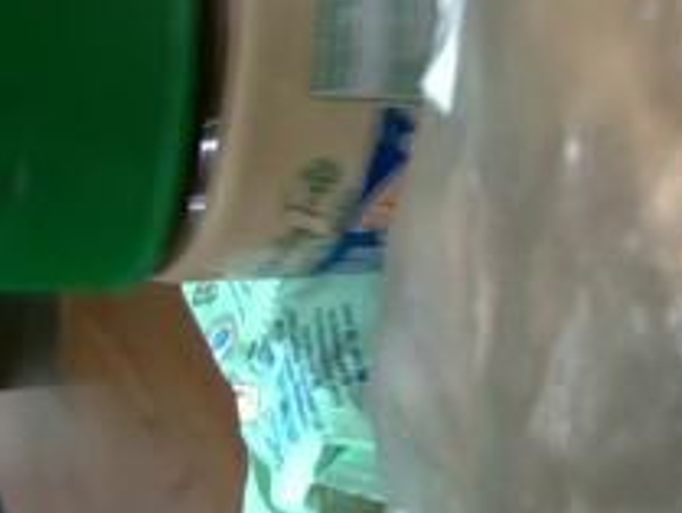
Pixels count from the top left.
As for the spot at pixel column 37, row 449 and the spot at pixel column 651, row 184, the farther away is the spot at pixel column 37, row 449.
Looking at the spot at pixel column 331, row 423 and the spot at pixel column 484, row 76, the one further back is the spot at pixel column 331, row 423.
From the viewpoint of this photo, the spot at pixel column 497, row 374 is 12cm away.
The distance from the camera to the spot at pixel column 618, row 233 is 11cm.
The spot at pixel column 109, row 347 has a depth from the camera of 42cm.
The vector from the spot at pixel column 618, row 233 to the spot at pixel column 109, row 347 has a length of 33cm.
